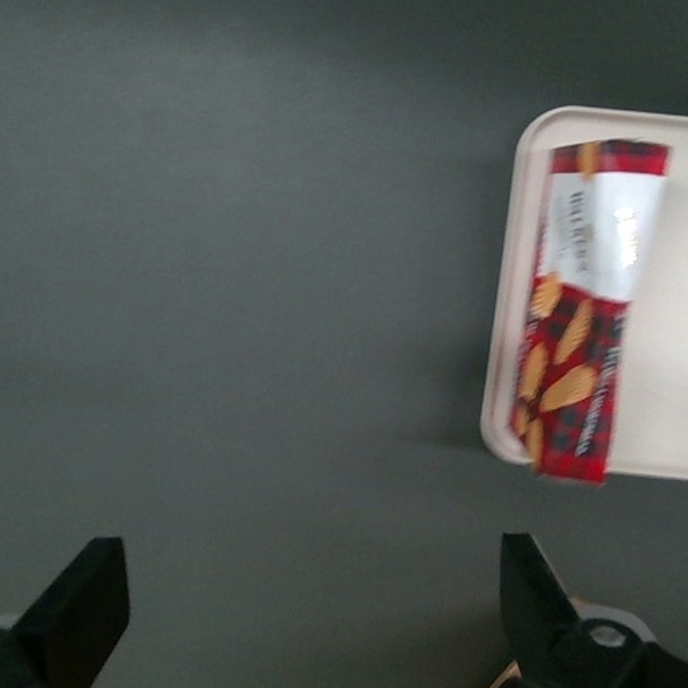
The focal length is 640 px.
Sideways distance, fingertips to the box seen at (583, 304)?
right by 15.3 cm
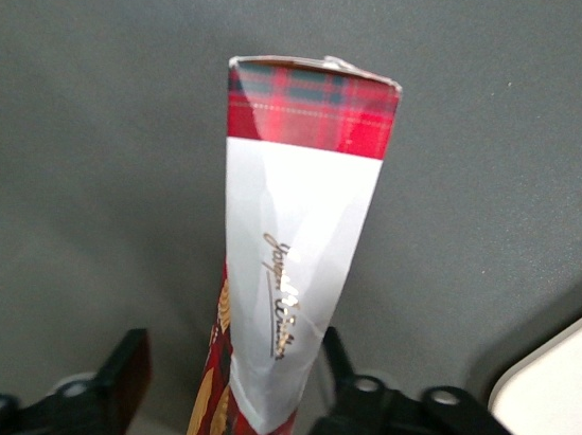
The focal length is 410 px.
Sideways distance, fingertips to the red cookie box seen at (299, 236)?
right by 2.1 cm
